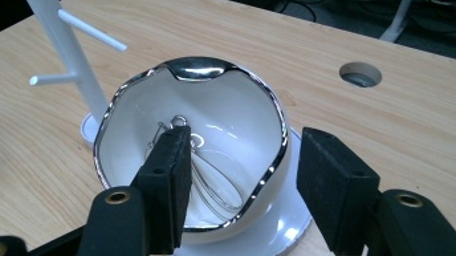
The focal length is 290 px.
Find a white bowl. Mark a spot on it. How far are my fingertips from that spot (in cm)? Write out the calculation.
Where the fingertips would meet: at (245, 157), depth ≈ 11.2 cm
White bowl: at (251, 143), depth ≈ 23.2 cm
Forward = object depth - fingertip depth = 23.2 - 11.2 = 12.0 cm
Right of the fingertips ≈ 1.4 cm
Down from the fingertips ≈ -0.4 cm
Distance = √(forward² + right² + down²) = √(12.0² + 1.4² + (-0.4)²) = 12.1 cm
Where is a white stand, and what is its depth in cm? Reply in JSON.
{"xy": [57, 20], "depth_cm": 21.7}
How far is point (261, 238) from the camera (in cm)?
22.2
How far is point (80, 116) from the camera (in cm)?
34.1
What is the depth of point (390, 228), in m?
0.06
